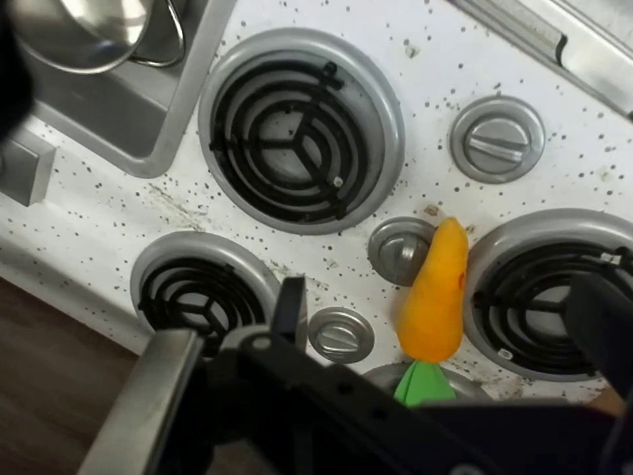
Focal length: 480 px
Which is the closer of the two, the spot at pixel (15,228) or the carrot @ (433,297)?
the carrot @ (433,297)
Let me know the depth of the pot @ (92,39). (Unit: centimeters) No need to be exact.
33 cm
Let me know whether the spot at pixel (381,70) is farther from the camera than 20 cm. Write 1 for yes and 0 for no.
1
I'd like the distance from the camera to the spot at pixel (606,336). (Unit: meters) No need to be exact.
0.14 m
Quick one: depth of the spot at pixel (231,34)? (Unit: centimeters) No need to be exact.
30 cm
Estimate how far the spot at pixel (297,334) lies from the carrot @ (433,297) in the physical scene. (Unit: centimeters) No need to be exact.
19 cm
